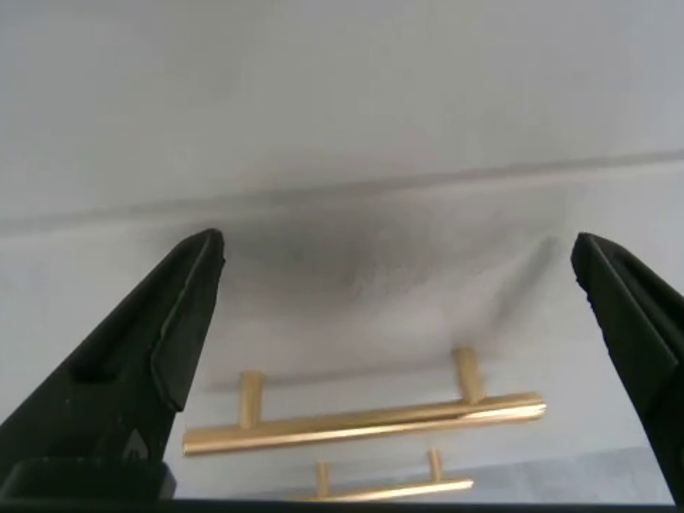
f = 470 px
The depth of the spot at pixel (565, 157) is 12.4 centimeters.
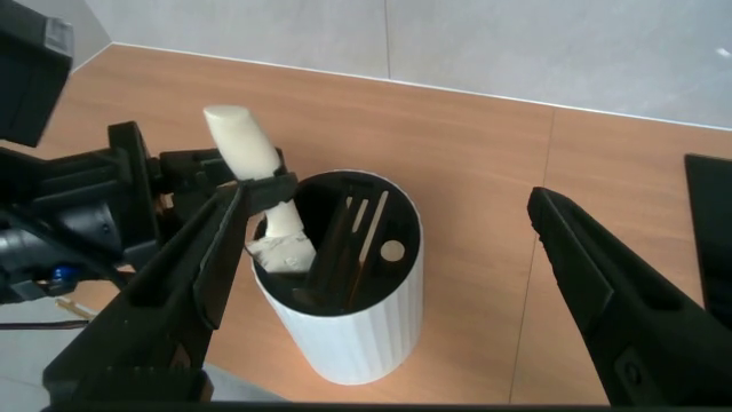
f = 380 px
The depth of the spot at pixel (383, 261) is 31.3 centimeters.
